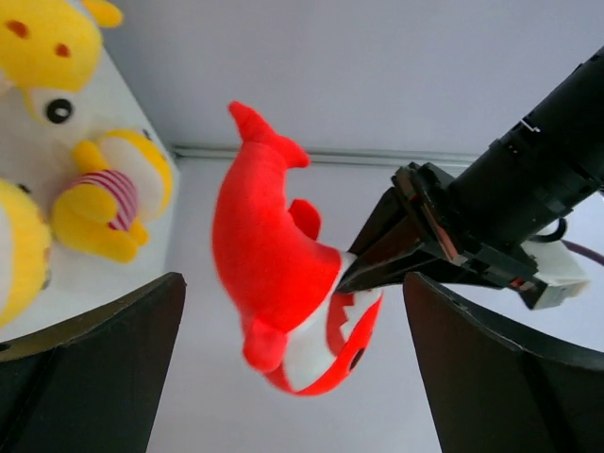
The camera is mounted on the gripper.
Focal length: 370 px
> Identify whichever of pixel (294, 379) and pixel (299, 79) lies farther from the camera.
Pixel (299, 79) is farther.
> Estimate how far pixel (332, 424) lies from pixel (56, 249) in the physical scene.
~51.9cm
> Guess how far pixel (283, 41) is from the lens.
Estimated at 55.2cm.
